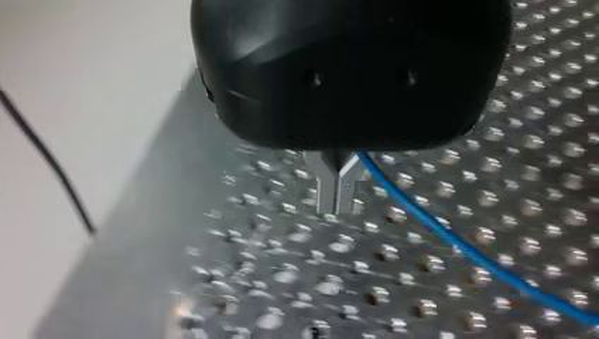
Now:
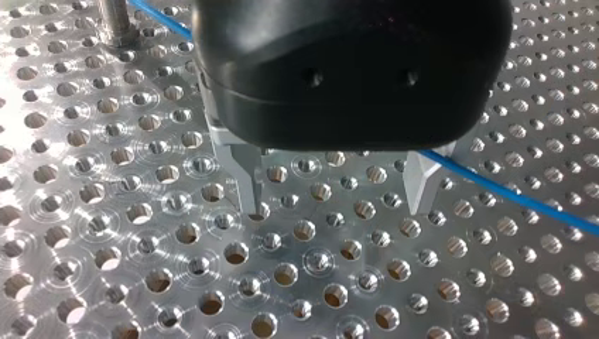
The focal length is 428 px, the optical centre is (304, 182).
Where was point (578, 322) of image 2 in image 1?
out of view
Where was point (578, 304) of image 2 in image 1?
out of view
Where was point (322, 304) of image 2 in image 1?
out of view
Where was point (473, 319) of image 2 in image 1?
out of view
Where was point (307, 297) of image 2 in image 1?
out of view
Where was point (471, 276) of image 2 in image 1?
out of view
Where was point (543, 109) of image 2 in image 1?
out of view
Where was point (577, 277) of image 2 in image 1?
out of view
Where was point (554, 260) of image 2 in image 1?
out of view
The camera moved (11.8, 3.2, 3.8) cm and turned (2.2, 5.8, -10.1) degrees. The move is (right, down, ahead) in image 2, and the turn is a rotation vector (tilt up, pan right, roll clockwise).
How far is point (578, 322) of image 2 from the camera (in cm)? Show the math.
Match in image 1: out of view, so can't triangulate
Depth by eye ≈ 16.9 cm
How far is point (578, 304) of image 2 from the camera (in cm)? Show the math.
Match in image 1: out of view, so can't triangulate
Depth by eye ≈ 17.3 cm
